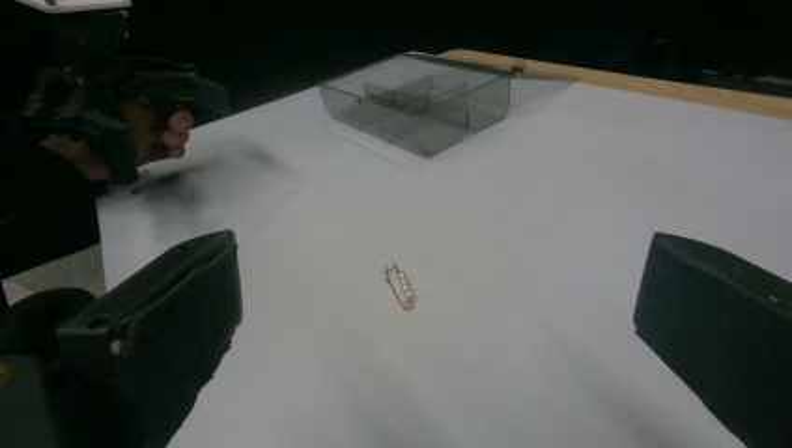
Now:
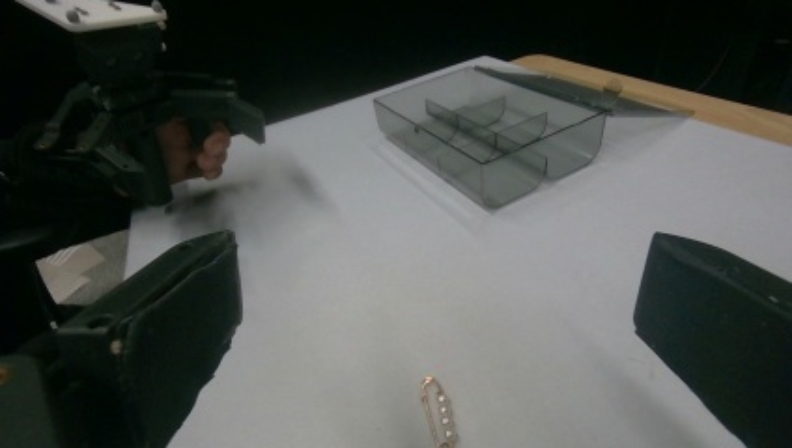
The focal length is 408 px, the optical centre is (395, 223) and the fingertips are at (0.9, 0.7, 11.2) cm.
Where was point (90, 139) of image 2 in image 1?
[72, 108]
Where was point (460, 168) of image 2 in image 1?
[399, 132]
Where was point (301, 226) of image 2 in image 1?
[265, 188]
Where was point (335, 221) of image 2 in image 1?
[295, 181]
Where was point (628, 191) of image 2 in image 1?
[533, 134]
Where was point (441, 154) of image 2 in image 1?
[382, 116]
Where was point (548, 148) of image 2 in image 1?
[467, 103]
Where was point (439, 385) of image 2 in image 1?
[397, 268]
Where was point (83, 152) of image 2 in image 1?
[68, 117]
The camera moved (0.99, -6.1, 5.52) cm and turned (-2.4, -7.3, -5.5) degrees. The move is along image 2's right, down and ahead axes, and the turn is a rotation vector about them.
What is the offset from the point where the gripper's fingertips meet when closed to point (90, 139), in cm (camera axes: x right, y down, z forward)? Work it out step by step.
Same point in image 1: (72, 108)
Lens distortion: small
Corrected for the turn = (72, 108) rotated by (2.4, 7.3, 5.5) degrees = (157, 74)
Disparity in x = 157 - 90 = 67 px
Pixels from centre = 157 - 395 = -238 px
Depth = (focal length × move right - pixels from centre × move ahead) / disparity = (408 × 0.99 - (-238) × 5.52) / 67 = (403.92 - (-1313.76)) / 67 = 1717.68 / 67 = 25.6 cm
Right of the camera ≈ -19.4 cm
Down from the camera ≈ -5.4 cm
From the fingertips = (right, down, depth) - fingertips = (-19.4, -5.4, 25.6) - (0.9, 0.7, 11.2) = (-20.3, -6.1, 14.4) cm
Between the fingers? no
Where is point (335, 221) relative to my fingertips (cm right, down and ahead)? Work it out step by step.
Same point in image 1: (295, 181)
Lens distortion: small
Corrected for the turn = (295, 181) rotated by (2.4, 7.3, 5.5) degrees = (353, 158)
Disparity in y = 158 - 221 = -63 px
Pixels from centre = 158 - 223 = -65 px
Depth = (focal length × move down - pixels from centre × move ahead) / disparity = (408 × (-6.1) - (-65) × 5.52) / (-63) = (-2488.8 - (-358.8)) / (-63) = -2130 / (-63) = 33.8 cm
Right of the camera = (x - centre x) × depth / focal length = (335 - 395) × 33.8 / 408 = -5.0 cm
Down from the camera = (y - centre y) × depth / focal length = (221 - 223) × 33.8 / 408 = -0.2 cm
From the fingertips = (right, down, depth) - fingertips = (-5.0, -0.2, 33.8) - (0.9, 0.7, 11.2) = (-5.9, -0.9, 22.6) cm
Between the fingers? no
